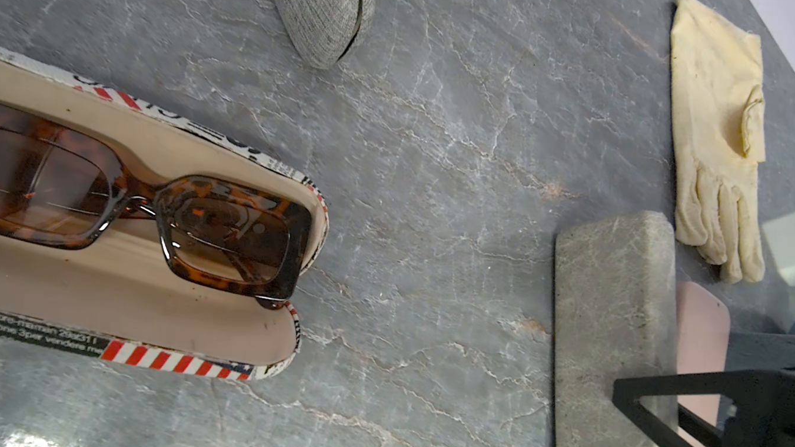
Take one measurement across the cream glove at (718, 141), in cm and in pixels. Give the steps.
True span ≈ 23.5 cm
Edges: (716, 13), (720, 264)
Apparent span = √((720 − 716)² + (264 − 13)²) = 251 px
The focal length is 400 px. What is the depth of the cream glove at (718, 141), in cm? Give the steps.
Depth = focal length × true span ÷ apparent span = 400 × 23.5 ÷ 251 = 37.5 cm
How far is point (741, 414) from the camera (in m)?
0.176
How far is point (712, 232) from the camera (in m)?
0.357
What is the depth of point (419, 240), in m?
0.255
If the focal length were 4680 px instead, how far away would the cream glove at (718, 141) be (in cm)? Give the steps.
Depth = focal length × true span ÷ apparent span = 4680 × 23.5 ÷ 251 = 438.2 cm
